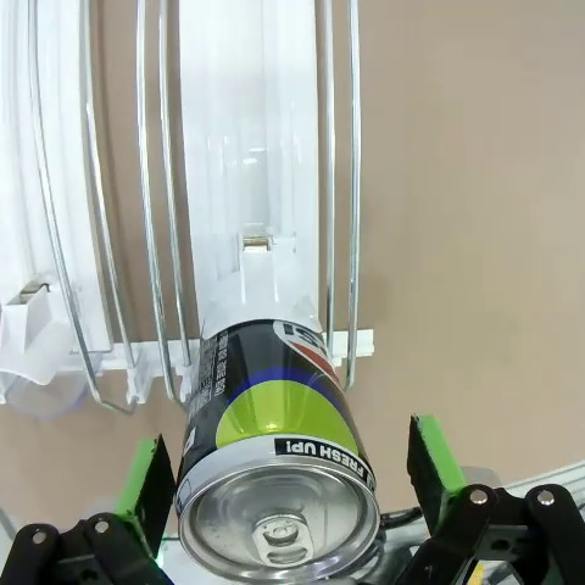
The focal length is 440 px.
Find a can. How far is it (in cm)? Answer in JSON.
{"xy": [277, 506], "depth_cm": 9.8}
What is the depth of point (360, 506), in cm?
9.8
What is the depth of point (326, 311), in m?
0.25
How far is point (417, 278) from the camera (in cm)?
24.3
